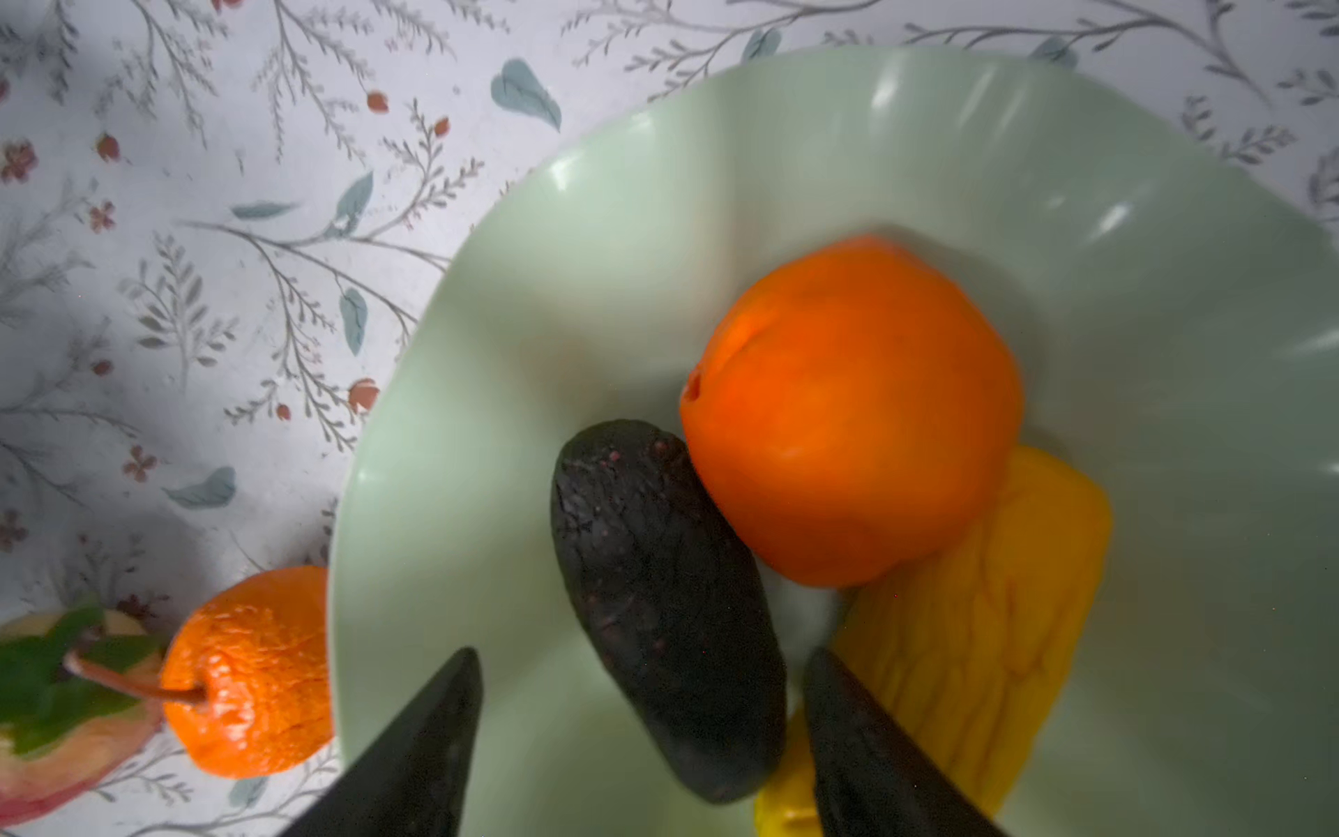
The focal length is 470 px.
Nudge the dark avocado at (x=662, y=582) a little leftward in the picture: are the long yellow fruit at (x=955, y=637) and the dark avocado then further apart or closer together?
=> further apart
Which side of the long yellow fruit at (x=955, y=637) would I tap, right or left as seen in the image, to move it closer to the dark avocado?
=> right
